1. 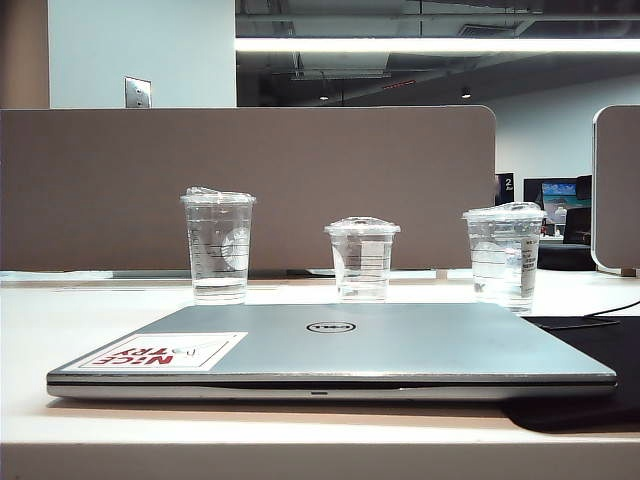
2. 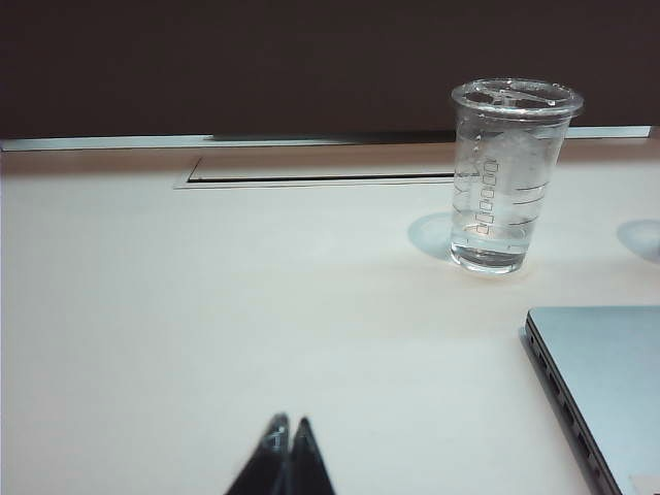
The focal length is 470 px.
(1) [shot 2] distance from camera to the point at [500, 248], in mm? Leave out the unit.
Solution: 403
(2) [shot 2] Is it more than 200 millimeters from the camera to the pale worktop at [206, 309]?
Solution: yes
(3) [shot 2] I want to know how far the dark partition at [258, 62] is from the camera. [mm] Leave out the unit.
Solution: 651
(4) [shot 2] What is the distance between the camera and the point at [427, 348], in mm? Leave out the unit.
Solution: 336
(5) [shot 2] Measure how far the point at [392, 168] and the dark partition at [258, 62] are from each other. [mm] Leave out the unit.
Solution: 237
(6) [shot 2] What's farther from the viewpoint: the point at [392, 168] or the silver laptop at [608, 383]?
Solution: point at [392, 168]
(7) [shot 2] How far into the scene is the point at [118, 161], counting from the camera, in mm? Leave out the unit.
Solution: 689
